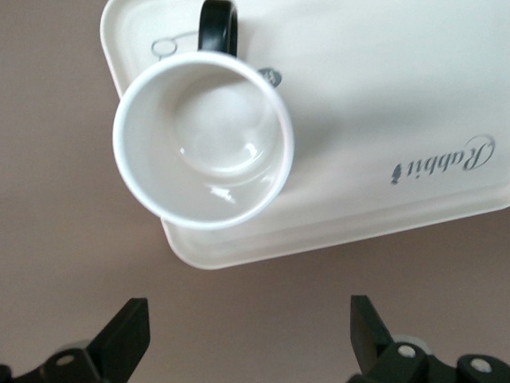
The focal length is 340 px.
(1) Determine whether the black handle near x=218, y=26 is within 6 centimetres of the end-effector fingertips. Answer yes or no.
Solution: No.
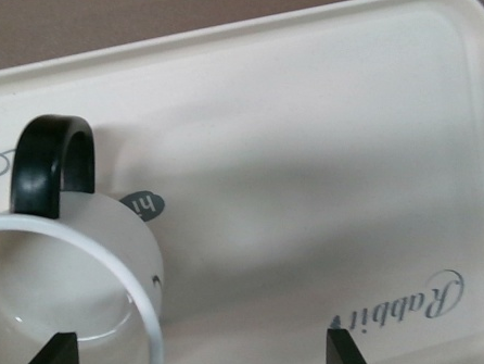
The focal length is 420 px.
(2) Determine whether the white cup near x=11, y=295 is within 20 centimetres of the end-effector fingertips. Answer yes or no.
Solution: Yes.
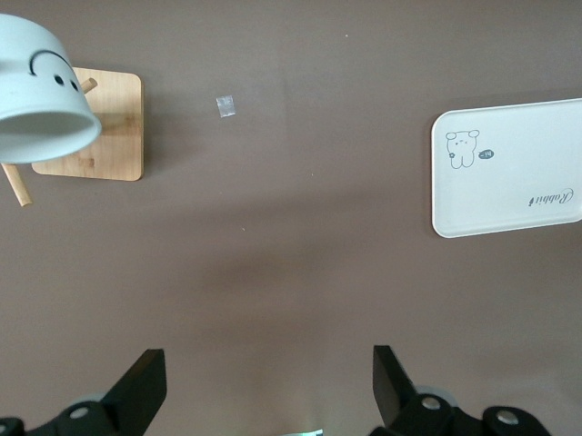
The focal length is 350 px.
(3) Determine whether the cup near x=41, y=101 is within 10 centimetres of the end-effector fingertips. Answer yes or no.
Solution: No.
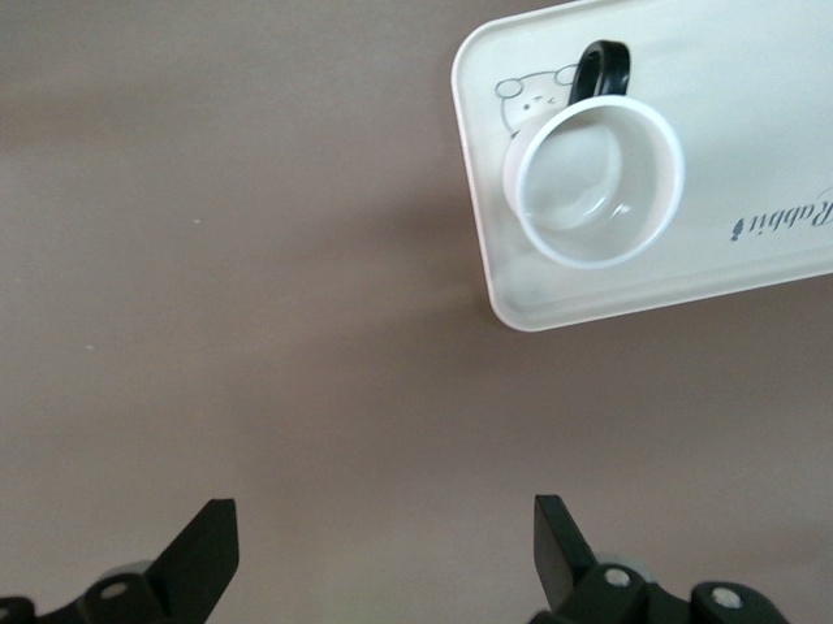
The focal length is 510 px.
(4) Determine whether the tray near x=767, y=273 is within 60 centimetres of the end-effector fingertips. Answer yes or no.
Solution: Yes.
